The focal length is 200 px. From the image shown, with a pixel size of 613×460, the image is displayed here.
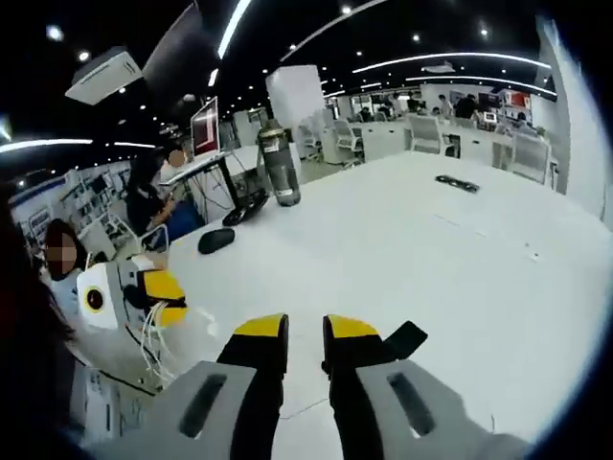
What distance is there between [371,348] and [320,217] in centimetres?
40.7

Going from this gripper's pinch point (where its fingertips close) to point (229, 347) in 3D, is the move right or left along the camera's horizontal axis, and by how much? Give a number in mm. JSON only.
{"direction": "left", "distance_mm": 44}

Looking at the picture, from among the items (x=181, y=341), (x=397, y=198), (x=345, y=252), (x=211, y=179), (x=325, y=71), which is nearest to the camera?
(x=181, y=341)

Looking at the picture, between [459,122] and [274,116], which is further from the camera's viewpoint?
[274,116]

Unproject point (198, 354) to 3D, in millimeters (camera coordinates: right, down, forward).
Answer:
(-145, 173, 210)

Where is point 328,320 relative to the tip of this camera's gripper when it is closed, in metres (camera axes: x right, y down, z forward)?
(0.002, -0.004, -0.024)

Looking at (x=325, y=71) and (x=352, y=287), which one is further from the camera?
(x=325, y=71)

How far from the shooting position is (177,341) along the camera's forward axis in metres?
0.228

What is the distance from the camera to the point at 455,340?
155 millimetres

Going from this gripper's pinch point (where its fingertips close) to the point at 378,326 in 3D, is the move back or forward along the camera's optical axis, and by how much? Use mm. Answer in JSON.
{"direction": "forward", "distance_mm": 81}

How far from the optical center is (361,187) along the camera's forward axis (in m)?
0.590

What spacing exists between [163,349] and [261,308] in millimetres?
183

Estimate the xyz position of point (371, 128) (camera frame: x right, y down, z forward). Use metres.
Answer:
(0.971, -1.452, 2.605)

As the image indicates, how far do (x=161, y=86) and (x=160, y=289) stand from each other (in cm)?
107.3

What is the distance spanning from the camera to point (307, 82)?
12.126ft

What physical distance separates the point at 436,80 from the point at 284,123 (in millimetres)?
4160

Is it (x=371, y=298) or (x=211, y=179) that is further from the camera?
(x=211, y=179)

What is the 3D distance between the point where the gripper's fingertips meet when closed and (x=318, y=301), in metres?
0.144

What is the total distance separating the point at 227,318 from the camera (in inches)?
10.34

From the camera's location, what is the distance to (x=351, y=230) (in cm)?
39.9

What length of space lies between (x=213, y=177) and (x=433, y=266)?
1884mm

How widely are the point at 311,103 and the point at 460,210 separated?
4.447 m

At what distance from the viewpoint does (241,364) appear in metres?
0.063

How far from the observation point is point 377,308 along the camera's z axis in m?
0.231

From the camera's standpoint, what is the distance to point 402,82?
3.920 m

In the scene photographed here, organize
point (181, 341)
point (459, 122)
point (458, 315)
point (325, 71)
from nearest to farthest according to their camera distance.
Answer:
point (458, 315), point (181, 341), point (459, 122), point (325, 71)

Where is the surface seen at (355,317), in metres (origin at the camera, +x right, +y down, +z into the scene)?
(0.063, 0.111, 0.228)
